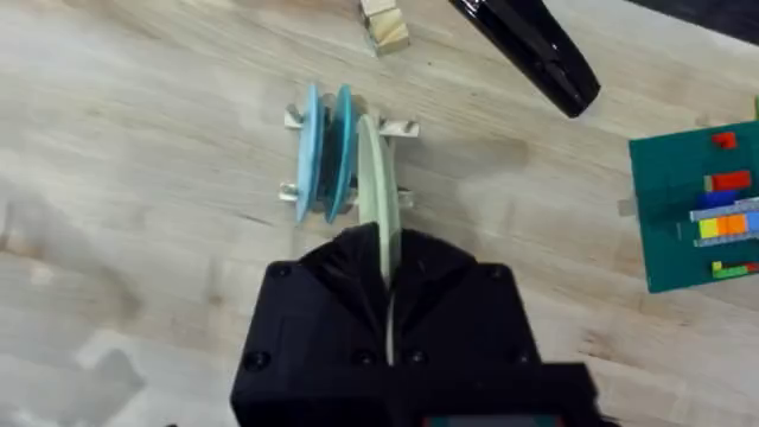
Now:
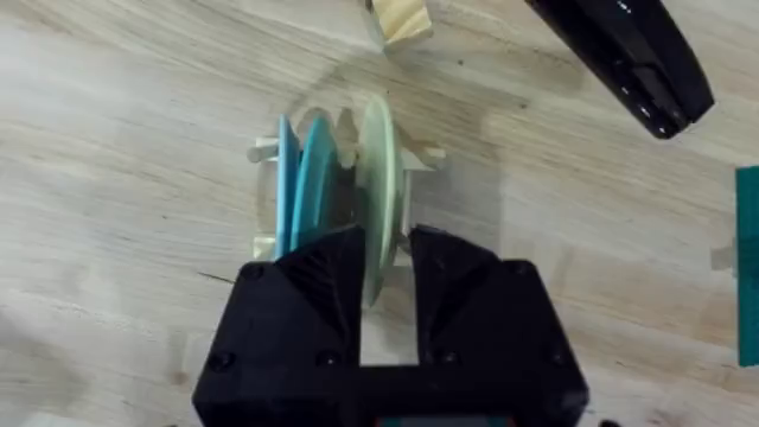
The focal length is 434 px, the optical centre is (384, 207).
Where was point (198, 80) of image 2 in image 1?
[246, 73]
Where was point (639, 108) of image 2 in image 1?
[552, 94]
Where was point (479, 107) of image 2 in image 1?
[443, 94]
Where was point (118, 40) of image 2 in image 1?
[191, 45]
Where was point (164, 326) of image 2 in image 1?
[208, 256]
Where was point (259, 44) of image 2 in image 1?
[289, 49]
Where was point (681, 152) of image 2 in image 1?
[588, 128]
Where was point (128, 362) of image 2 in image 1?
[178, 285]
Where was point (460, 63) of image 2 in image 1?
[429, 64]
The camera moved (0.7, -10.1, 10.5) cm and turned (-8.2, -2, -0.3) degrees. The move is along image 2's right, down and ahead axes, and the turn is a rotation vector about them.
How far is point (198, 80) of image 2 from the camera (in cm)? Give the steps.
Same point in image 1: (246, 73)
Lens distortion: small
Without the rotation = (246, 73) rotated by (8.2, 2, 0.3) degrees = (256, 2)
Shift in y = 2 - 80 = -78 px
Pixels from centre = 2 - 207 = -205 px
Depth = (focal length * move down - pixels from centre * move ahead) / shift = (434 * (-10.1) - (-205) * 10.5) / (-78) = (-4383.4 - (-2152.5)) / (-78) = -2230.9 / (-78) = 28.6 cm
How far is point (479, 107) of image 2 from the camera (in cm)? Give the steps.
Same point in image 1: (443, 94)
Lens distortion: small
Without the rotation = (443, 94) rotated by (8.2, 2, 0.3) degrees = (463, 24)
Shift in y = 24 - 107 = -83 px
Pixels from centre = 24 - 207 = -183 px
Depth = (focal length * move down - pixels from centre * move ahead) / shift = (434 * (-10.1) - (-183) * 10.5) / (-83) = (-4383.4 - (-1921.5)) / (-83) = -2461.9 / (-83) = 29.7 cm
